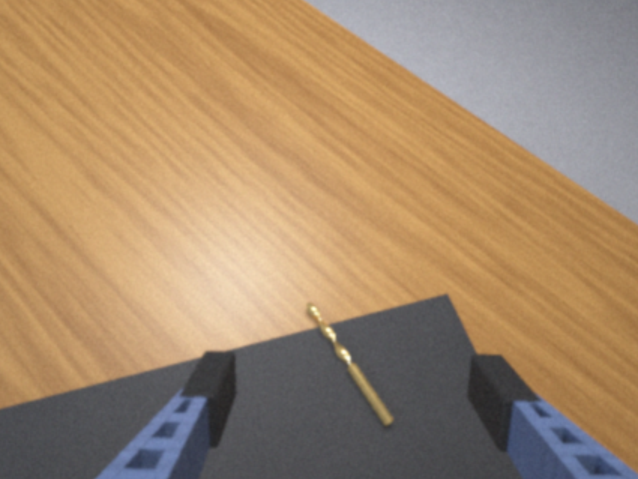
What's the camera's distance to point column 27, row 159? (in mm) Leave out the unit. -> 238
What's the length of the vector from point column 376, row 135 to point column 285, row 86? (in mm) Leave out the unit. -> 85
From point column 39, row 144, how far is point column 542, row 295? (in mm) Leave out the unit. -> 336
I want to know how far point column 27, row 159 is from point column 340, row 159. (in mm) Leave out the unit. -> 200
